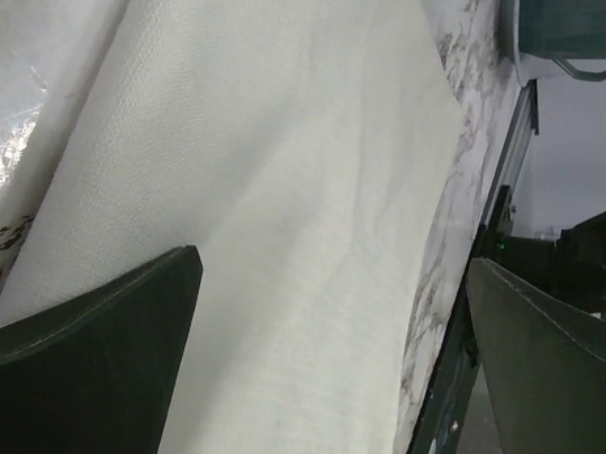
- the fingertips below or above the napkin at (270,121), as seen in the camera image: below
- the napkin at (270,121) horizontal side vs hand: left
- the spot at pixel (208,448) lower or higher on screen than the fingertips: lower
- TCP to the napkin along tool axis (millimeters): 59
